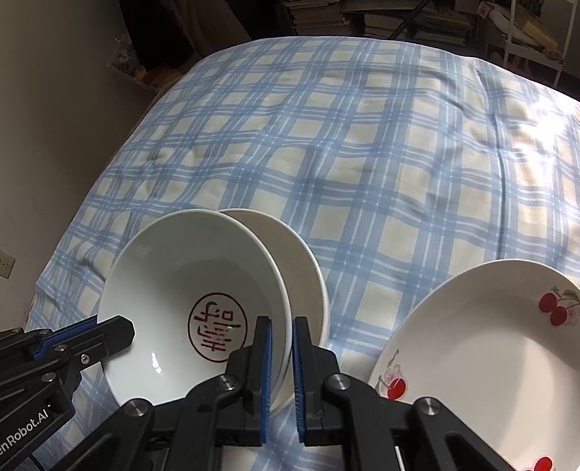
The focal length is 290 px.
What's the range from the camera to the plain white bowl at (296, 258), in centimeters? Leave out the unit.
=> 15.8
What's the range from the camera to pixel (172, 238), in centimeters? Leave out the unit.
=> 15.1
What's the z-distance of pixel (445, 138) from the camera, in centimeters? Leave out the unit.
=> 23.1
What depth does the camera see pixel (377, 108) at, in centimeters? Leave out the unit.
=> 27.0
If I'm looking through this camera, how far away is pixel (423, 354), in centimeters? Leave out the unit.
=> 15.7
Which one is closer to the lens, pixel (314, 43) or pixel (283, 301), in this image?
=> pixel (283, 301)
Depth reading at pixel (422, 394), in centimeters? Leave out the unit.
=> 15.2
How far are pixel (377, 108) and the plain white bowl at (296, 258) from each other, in centimeters? Leave out the unit.
=> 20.1
